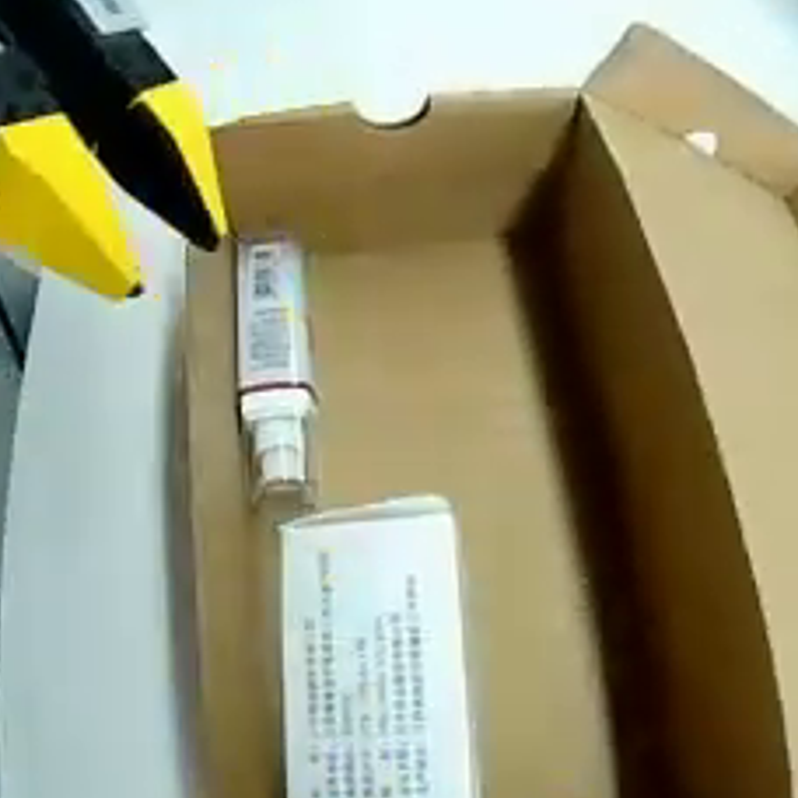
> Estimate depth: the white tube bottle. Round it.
approximately 28 cm
